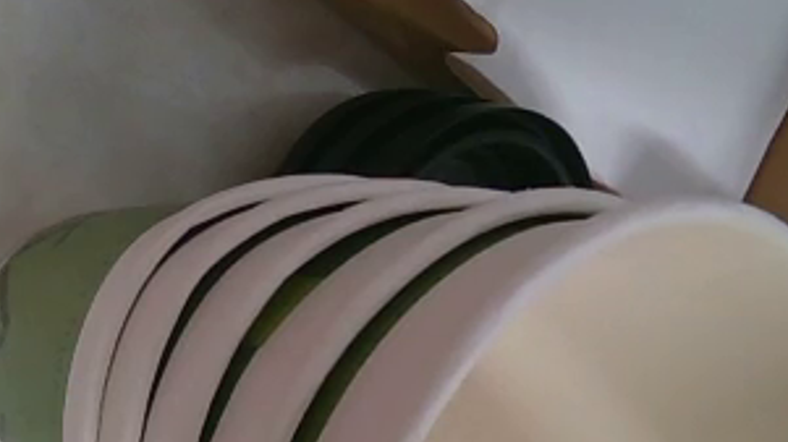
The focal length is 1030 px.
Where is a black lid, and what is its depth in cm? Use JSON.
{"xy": [441, 139], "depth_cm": 25.5}
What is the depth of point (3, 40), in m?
0.235
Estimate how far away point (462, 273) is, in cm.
10.1
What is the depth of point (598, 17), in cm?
29.6
